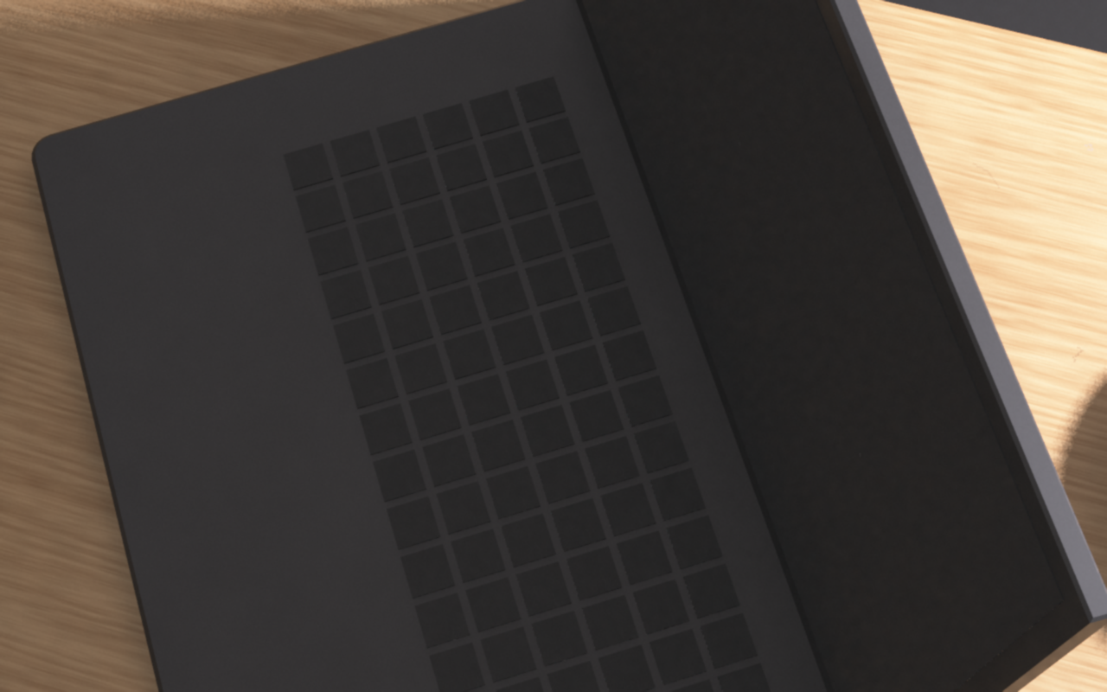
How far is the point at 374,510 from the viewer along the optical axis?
0.749 meters

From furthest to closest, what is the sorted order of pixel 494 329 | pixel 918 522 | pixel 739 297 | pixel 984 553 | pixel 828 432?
pixel 494 329 → pixel 739 297 → pixel 828 432 → pixel 918 522 → pixel 984 553

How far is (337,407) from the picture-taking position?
2.506 ft

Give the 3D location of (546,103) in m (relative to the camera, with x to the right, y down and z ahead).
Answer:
(-0.003, -0.096, 0.807)

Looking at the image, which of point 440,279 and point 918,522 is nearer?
point 918,522

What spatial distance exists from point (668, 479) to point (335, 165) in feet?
0.598

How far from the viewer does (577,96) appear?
0.809 meters

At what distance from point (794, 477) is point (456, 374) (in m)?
0.140

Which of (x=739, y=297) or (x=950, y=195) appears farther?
(x=950, y=195)

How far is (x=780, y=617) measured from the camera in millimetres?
729

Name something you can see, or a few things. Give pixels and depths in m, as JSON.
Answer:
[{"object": "laptop", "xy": [559, 370], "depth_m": 0.765}]

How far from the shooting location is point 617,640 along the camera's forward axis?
2.384 feet

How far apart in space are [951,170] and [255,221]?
0.273m

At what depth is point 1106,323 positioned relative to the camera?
0.779 m

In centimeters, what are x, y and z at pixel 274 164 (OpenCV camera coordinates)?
(-10.9, -7.1, 80.2)

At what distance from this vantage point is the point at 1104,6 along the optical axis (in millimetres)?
1599

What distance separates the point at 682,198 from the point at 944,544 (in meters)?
0.204

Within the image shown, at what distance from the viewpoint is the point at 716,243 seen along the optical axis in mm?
725
